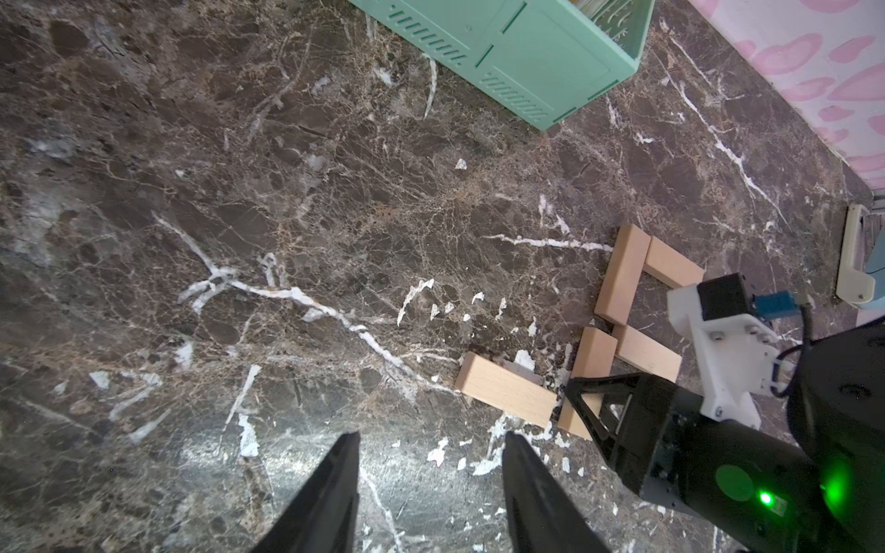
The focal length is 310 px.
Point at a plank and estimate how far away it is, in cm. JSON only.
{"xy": [486, 381], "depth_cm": 24.2}
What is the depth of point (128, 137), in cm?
17.5
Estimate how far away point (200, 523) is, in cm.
18.7
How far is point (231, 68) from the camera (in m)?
0.194
